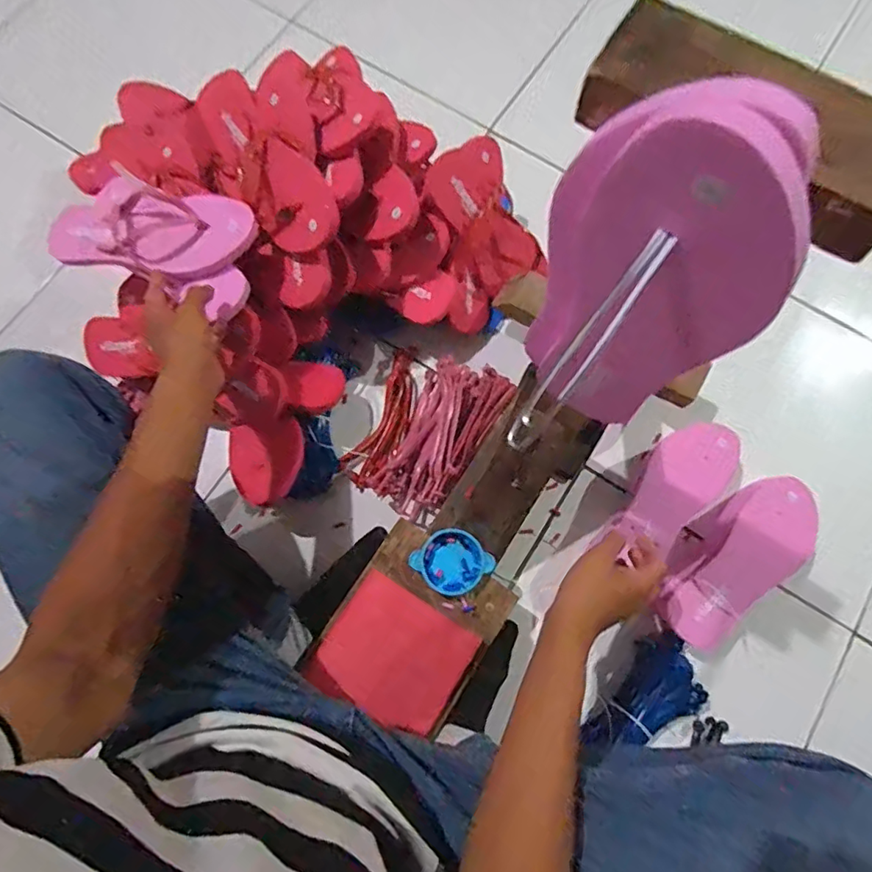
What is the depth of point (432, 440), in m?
0.72
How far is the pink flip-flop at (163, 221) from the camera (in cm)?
59.4
